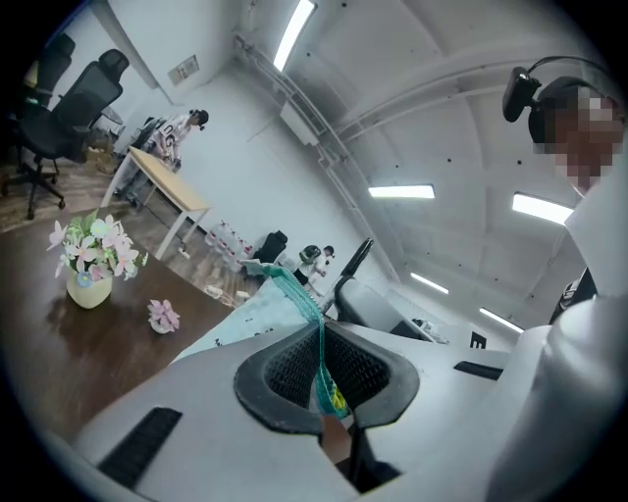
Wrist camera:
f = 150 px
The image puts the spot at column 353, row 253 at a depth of 4.41 m.
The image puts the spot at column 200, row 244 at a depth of 2.23 m.
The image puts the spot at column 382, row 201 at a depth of 3.86 m.
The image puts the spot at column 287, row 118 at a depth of 2.30 m.
